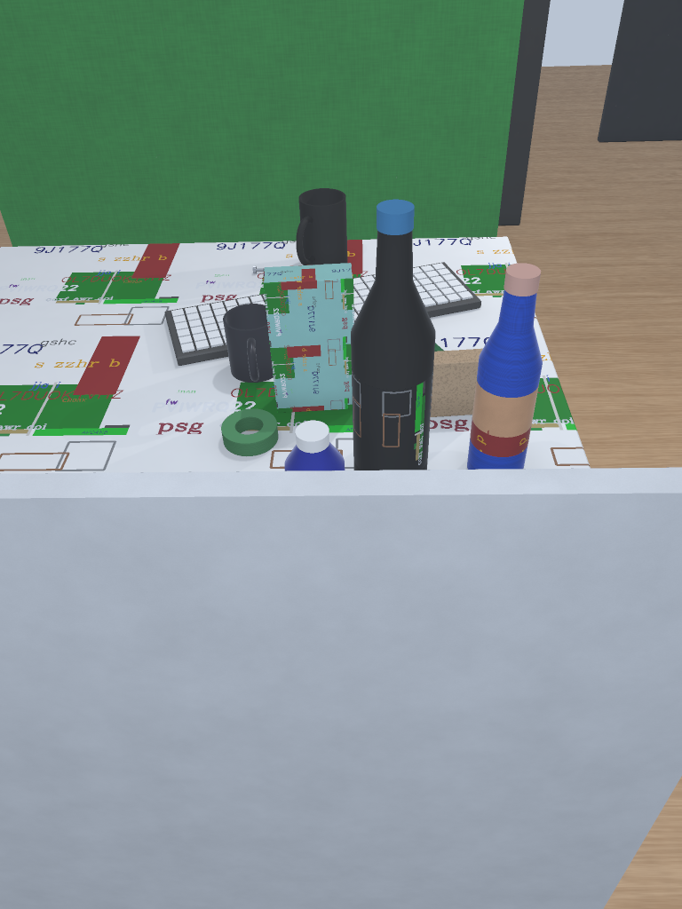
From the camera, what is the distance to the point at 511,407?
0.699 metres

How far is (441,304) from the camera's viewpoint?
3.379ft

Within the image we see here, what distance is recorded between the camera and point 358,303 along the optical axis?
1.035 metres

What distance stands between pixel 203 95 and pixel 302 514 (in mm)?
1067

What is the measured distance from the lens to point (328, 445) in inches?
25.50

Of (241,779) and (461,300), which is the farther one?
(461,300)

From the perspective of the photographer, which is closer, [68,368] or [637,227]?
[68,368]

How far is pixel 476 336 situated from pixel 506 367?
32.6cm

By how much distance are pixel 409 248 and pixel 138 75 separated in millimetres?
866

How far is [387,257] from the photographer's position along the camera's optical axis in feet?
1.943

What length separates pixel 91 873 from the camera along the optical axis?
752 millimetres

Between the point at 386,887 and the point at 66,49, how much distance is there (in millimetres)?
1290

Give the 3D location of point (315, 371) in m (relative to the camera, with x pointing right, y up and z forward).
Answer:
(-0.029, 0.095, 0.837)

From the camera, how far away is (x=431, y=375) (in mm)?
665

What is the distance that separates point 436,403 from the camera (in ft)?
2.772

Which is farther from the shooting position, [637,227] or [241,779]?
[637,227]

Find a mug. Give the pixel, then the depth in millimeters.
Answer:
(249, 343), 869 millimeters

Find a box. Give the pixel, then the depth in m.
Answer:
(454, 382), 0.827 m

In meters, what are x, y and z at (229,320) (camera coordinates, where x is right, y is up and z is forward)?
(-0.140, 0.169, 0.915)
